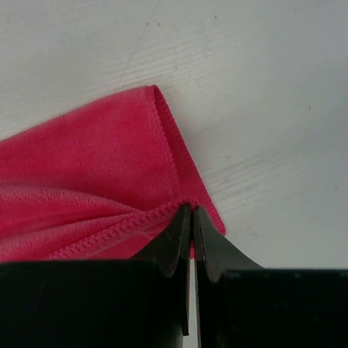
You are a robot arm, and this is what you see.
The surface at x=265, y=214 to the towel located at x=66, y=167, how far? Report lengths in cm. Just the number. 15.8
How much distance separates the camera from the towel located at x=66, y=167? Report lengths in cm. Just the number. 20.8
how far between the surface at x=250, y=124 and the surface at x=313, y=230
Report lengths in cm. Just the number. 10.6
